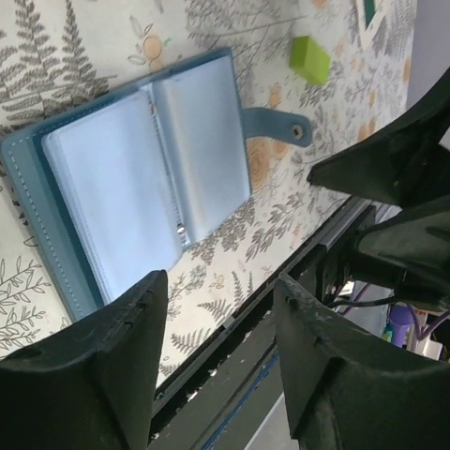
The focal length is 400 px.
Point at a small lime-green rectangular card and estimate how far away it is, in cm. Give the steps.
Position in the image: (309, 59)
Endpoints: (306, 80), (313, 39)
Apparent size = √((313 - 306)² + (80 - 39)²) = 42 px
Real size ≈ 3.2 cm
Distance = focal length × real size / apparent size = 400 × 3.2 / 42 = 30.5 cm
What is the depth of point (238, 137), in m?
0.26
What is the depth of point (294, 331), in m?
0.10
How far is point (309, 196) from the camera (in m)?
0.40
